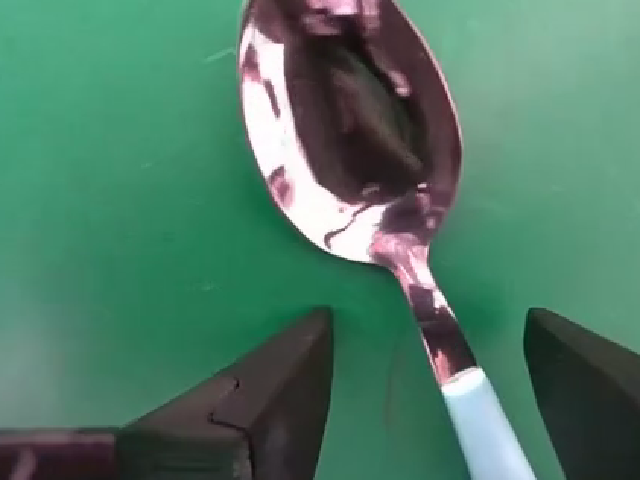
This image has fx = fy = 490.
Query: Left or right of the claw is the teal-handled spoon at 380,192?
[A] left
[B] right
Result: A
